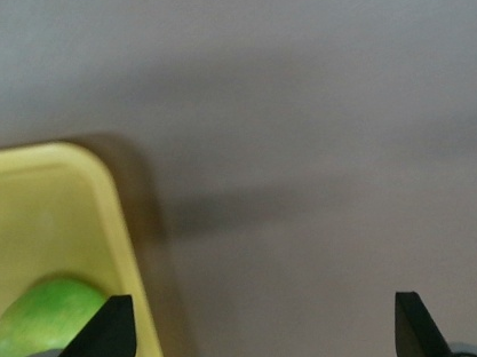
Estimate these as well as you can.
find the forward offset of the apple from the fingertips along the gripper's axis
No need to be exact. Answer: The apple is 0.14 m ahead.
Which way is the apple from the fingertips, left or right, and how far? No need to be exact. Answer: Around 0.16 m to the left.
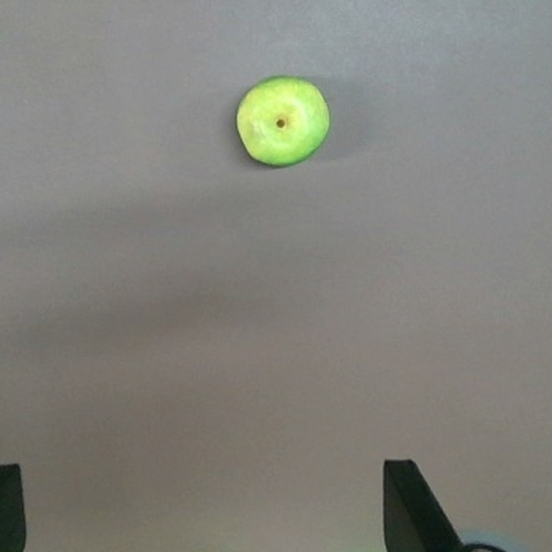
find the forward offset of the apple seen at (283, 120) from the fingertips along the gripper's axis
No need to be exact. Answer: The apple seen at (283, 120) is 0.37 m ahead.
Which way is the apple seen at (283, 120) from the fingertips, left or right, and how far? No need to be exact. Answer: Around 0.05 m to the right.
